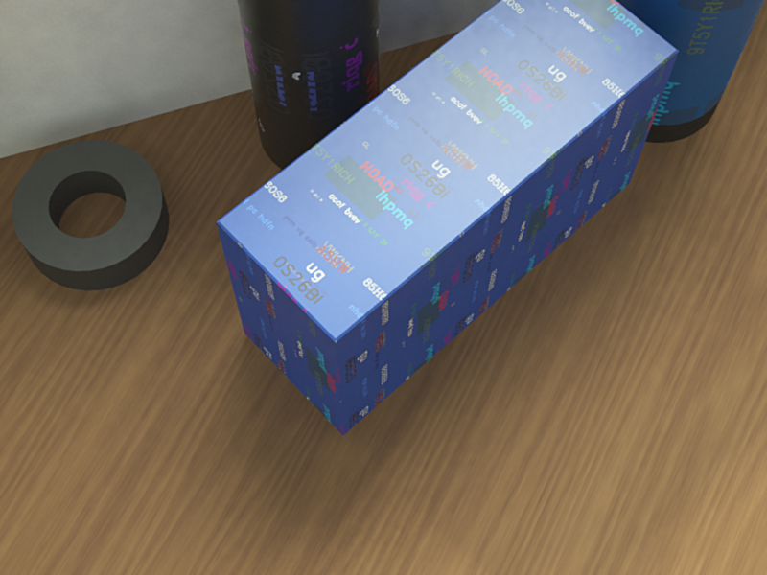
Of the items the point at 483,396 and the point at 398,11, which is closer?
the point at 483,396

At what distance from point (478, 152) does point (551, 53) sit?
0.050 meters

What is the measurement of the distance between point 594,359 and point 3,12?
268 mm

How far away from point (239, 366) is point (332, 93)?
117mm

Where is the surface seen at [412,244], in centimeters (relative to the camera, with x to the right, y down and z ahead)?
(1.0, -1.4, 41.6)

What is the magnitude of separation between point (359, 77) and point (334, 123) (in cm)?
2.6

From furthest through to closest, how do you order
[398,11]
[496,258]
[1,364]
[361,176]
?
[398,11] > [1,364] > [496,258] > [361,176]

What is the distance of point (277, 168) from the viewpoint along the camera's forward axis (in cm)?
54.2

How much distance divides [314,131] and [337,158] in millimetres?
73

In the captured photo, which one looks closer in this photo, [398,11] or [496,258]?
[496,258]

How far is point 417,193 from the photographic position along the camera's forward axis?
1.392 ft

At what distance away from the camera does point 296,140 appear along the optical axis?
1.664 feet

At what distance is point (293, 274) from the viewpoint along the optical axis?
41.1 cm

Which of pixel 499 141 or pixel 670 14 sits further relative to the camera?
pixel 670 14

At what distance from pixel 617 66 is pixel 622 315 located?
11.4 cm

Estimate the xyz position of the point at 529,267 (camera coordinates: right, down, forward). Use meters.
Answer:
(0.061, -0.008, 0.516)

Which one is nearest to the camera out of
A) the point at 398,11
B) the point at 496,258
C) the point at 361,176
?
the point at 361,176

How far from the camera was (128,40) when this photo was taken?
1.648ft

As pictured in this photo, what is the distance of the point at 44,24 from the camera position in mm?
477

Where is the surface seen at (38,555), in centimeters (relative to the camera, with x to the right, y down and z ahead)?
(-13.1, 10.2, 47.1)

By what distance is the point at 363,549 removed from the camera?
472 mm

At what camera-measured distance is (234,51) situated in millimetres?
531

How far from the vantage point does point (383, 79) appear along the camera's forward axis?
22.14 inches
